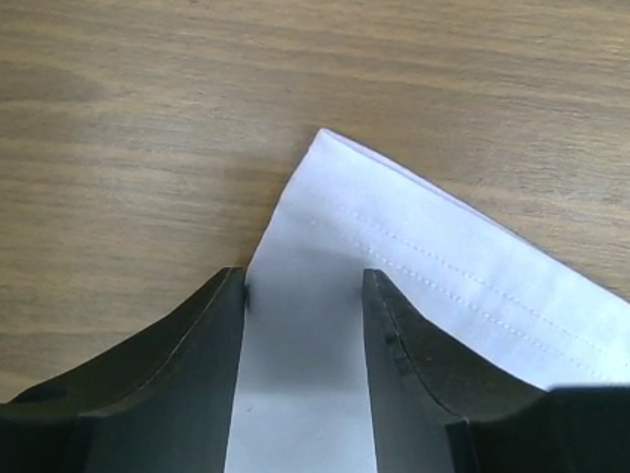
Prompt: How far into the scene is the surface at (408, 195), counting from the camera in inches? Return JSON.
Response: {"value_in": 5.9}

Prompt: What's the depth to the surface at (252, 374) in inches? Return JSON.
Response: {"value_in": 6.3}

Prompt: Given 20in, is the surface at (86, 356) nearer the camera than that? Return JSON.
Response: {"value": true}

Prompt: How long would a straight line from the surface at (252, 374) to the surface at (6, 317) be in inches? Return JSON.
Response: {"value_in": 2.7}

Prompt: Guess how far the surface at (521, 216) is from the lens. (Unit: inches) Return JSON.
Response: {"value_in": 6.0}

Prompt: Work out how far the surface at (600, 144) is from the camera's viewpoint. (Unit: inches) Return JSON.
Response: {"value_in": 5.8}

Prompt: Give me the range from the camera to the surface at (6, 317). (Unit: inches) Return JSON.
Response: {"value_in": 6.3}

